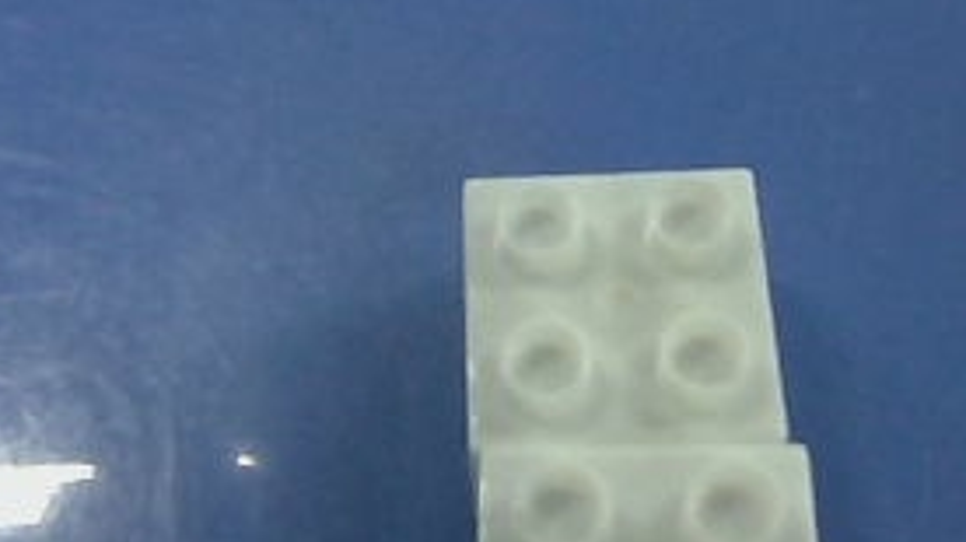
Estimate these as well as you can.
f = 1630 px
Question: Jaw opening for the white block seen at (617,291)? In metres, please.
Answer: ~0.031 m

